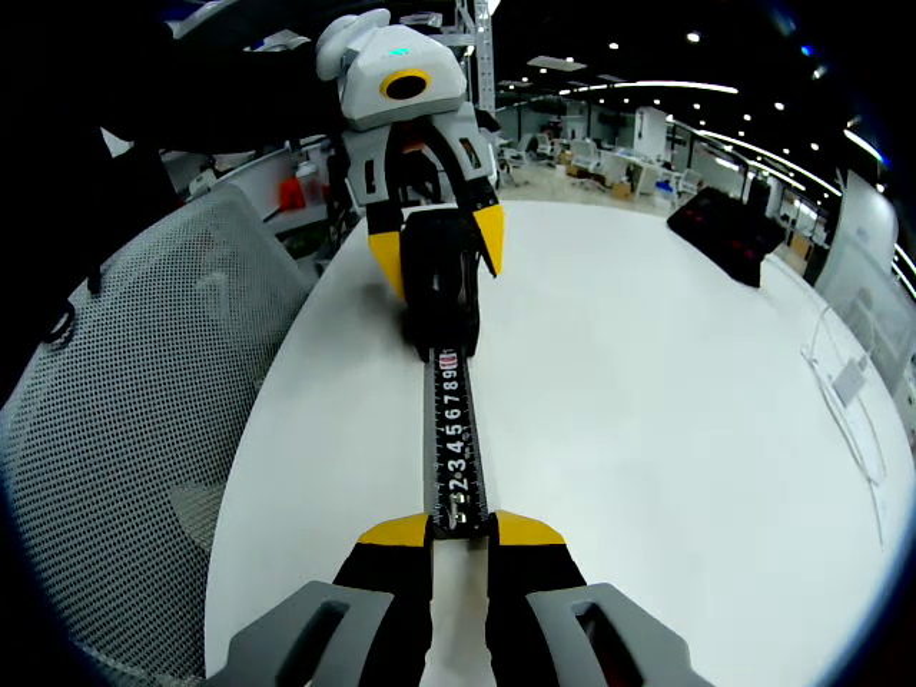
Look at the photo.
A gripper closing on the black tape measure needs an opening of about 2 cm.
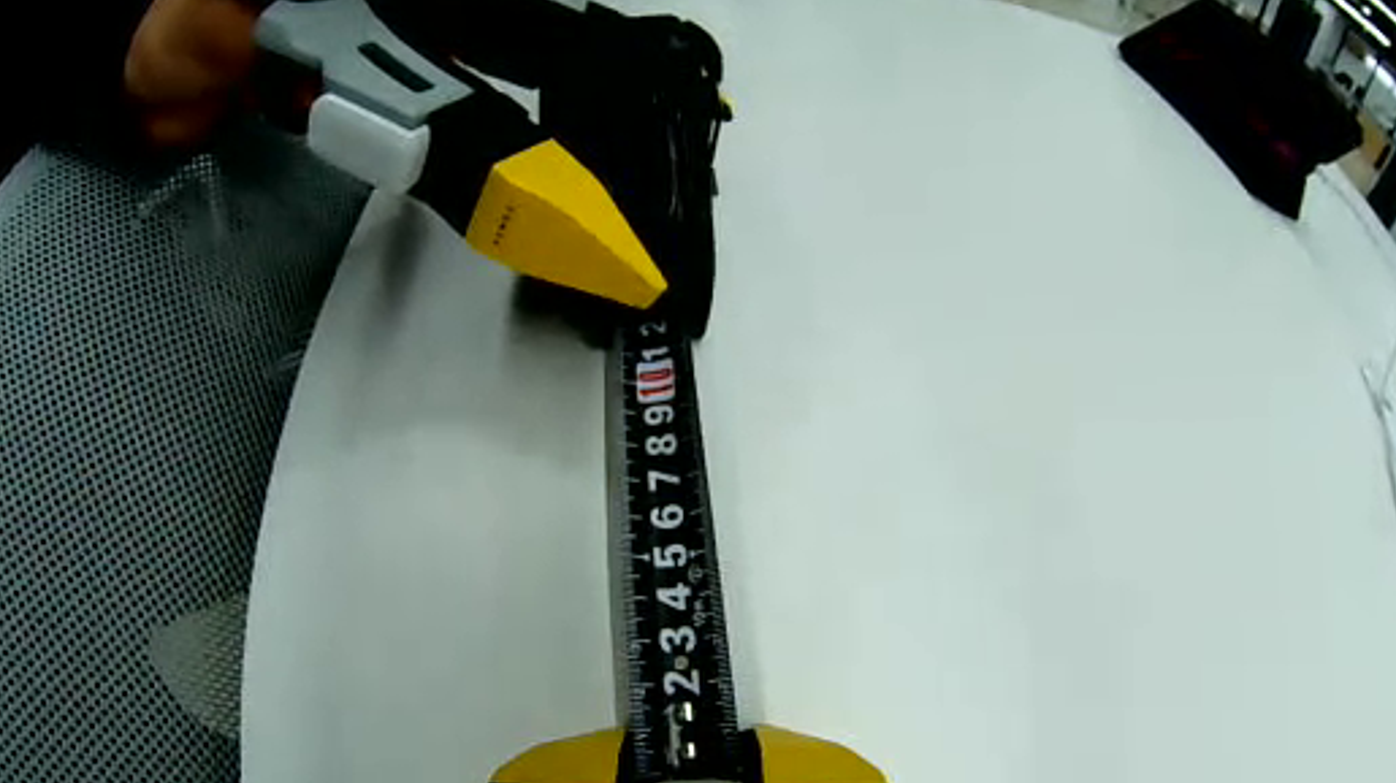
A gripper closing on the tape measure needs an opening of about 2 cm.
